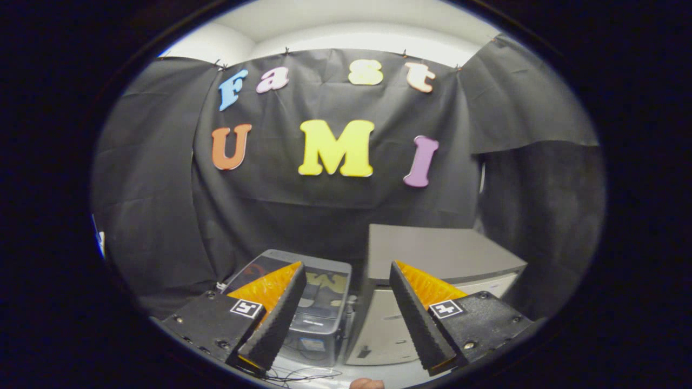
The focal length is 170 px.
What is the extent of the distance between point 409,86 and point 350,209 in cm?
87.9

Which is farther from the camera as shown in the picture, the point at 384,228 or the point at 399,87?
the point at 399,87

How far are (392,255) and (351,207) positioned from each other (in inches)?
20.90

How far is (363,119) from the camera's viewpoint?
31.42 inches

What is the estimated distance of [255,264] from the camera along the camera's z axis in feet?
1.817

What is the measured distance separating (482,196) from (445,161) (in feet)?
1.007

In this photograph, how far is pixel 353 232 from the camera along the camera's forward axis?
2.965 ft

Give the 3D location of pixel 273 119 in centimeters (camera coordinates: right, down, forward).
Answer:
(-43.6, -49.8, 82.3)

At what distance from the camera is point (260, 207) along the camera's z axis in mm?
901

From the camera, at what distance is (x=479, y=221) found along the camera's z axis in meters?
0.738

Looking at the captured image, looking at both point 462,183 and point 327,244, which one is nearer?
point 462,183

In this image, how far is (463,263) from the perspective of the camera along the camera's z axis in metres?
0.291

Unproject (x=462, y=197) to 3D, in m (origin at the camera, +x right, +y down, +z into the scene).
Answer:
(0.589, 0.007, 0.785)

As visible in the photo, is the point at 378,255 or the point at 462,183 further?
the point at 462,183

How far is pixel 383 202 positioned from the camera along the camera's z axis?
863mm

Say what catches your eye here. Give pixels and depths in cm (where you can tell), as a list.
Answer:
- flat-topped grey cabinet (432,254): 34.9 cm
- washing machine (319,302)

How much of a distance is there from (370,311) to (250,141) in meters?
1.065

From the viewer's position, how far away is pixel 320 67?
0.764 m
